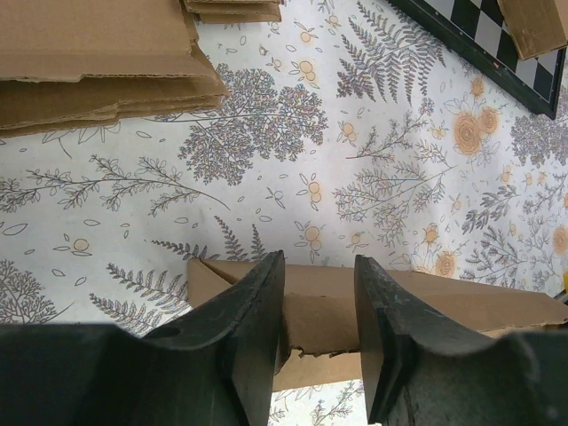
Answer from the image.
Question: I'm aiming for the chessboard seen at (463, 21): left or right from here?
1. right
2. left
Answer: 1

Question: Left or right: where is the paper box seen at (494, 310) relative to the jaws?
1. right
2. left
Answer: 1

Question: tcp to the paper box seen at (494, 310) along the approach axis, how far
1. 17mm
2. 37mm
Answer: 1

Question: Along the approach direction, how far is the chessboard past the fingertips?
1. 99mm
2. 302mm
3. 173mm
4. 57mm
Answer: 2

